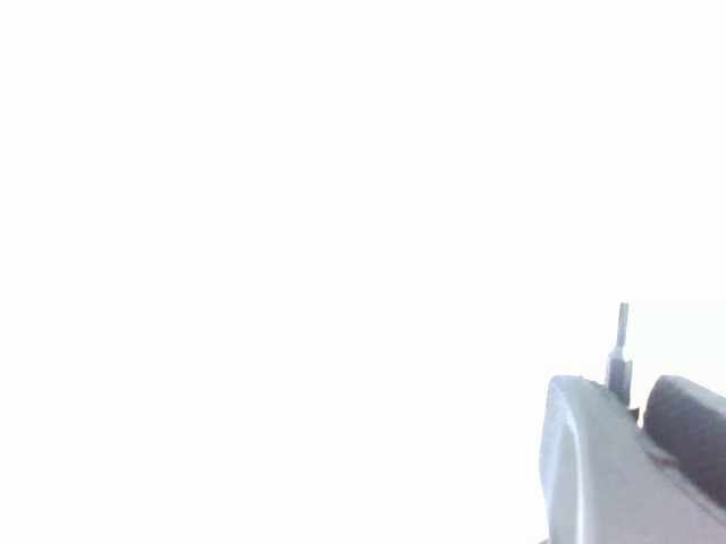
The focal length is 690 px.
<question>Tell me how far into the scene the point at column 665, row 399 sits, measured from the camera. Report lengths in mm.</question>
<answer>101</answer>
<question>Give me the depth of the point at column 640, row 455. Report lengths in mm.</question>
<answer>85</answer>
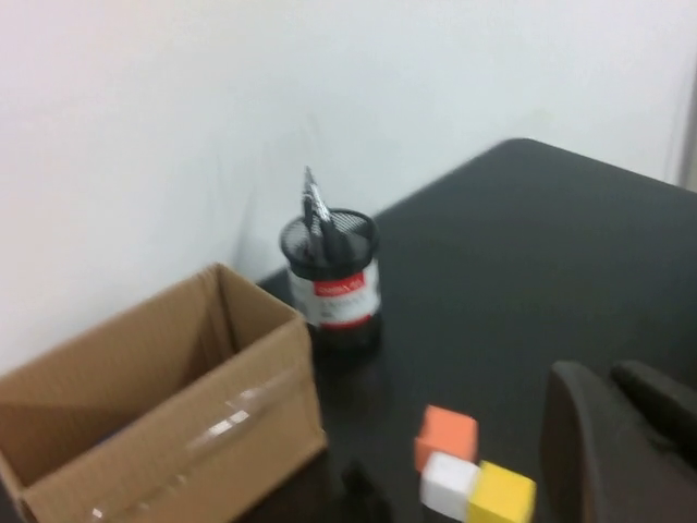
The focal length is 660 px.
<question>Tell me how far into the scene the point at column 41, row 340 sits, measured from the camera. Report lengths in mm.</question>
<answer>599</answer>
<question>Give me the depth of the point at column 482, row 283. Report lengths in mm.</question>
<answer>672</answer>
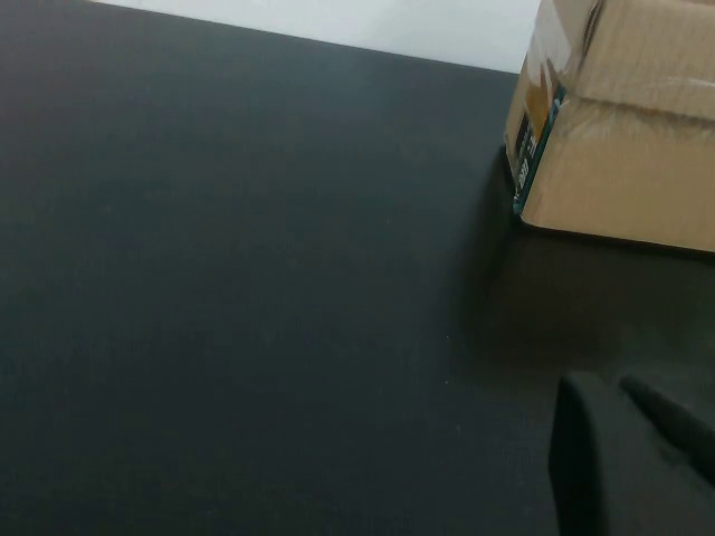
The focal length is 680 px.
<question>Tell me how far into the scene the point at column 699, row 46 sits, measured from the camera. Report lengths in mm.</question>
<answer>323</answer>
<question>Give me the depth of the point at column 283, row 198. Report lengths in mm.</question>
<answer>401</answer>
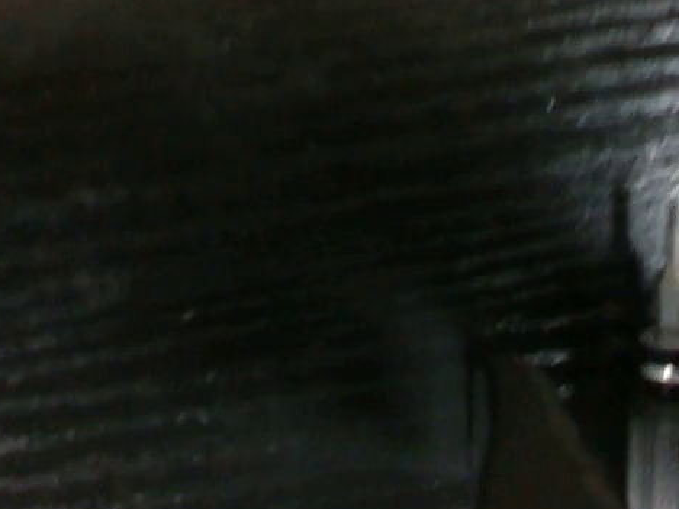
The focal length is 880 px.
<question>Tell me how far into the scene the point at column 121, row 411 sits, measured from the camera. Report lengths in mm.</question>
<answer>122</answer>
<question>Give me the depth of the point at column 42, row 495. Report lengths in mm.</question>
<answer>123</answer>
